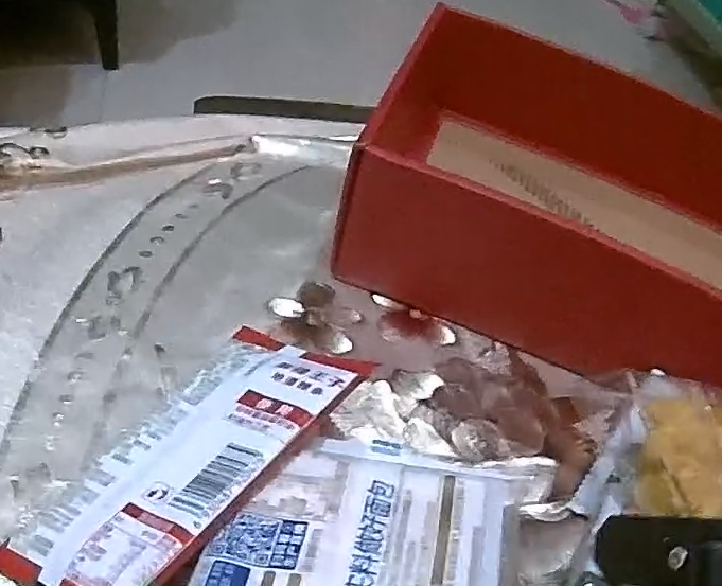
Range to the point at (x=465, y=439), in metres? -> About 0.296 metres.
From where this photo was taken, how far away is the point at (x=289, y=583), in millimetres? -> About 206 millimetres.
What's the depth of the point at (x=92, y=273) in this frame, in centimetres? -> About 31.5 centimetres.
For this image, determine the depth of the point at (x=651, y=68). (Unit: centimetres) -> About 127.6 centimetres.
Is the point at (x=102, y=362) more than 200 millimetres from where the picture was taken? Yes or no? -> Yes.
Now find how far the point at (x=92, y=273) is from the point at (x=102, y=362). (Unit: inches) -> About 1.9 inches.
